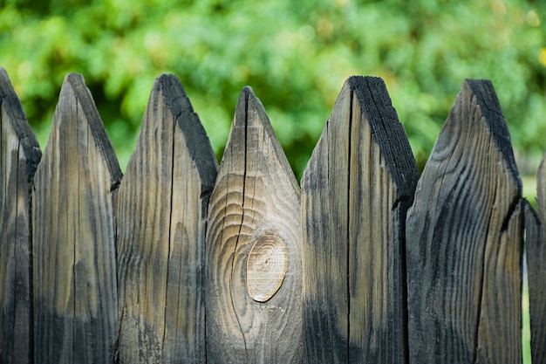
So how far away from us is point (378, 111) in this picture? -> 92 cm.
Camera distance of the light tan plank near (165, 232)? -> The light tan plank near (165, 232) sits about 103 cm away.
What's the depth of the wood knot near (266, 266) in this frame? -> Approximately 97 cm.
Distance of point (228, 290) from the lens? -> That's 99 cm.
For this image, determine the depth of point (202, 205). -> It's 100 cm away.
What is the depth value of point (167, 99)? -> About 102 cm from the camera.
